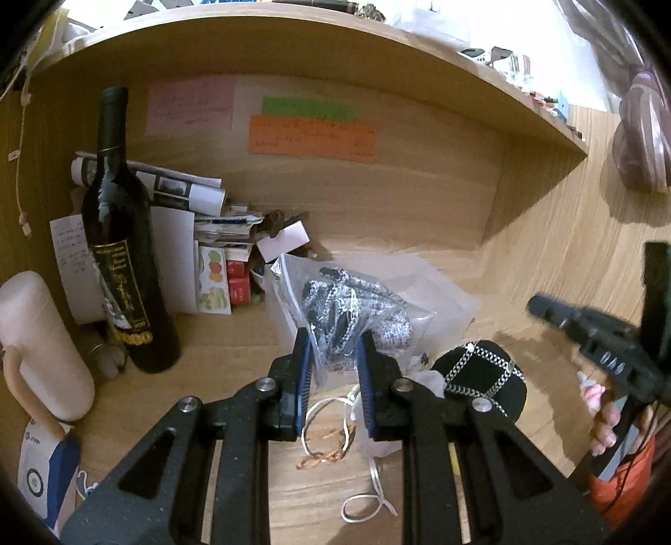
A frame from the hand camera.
Please tell me the depth of the point at (334,240) as seen from the camera. [inches]
Answer:
18.1 inches.
What is the depth value of the point at (133,164), in inches?
Answer:
7.9 inches.
Where in the image do you see the dark wine bottle, and how far from the camera (in inches)? It may not be in the frame, in which case answer "null".
Answer:
(122,252), 6.3 inches
